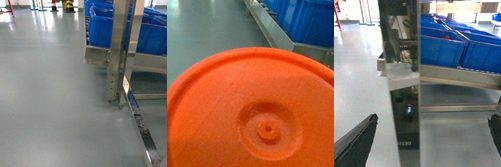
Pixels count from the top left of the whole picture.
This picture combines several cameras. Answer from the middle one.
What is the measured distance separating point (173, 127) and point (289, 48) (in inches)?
31.95

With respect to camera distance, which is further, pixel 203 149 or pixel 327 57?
pixel 327 57

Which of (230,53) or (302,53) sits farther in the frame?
(302,53)

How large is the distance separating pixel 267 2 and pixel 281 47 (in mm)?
597

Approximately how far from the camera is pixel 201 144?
0.068 meters

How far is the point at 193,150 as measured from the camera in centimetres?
6.7

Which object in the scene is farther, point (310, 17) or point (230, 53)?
point (310, 17)

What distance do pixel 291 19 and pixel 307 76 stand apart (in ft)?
2.907

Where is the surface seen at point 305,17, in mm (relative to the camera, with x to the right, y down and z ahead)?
(187, -228, 822)

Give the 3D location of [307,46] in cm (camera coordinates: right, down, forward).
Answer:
(19.5, -12.8, 82.6)

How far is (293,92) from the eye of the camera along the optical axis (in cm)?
7.5

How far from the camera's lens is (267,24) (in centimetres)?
113.8

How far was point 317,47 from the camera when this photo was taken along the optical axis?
0.842 m

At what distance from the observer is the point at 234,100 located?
7.3 cm

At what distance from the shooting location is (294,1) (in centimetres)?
92.4

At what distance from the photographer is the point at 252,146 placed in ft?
0.228
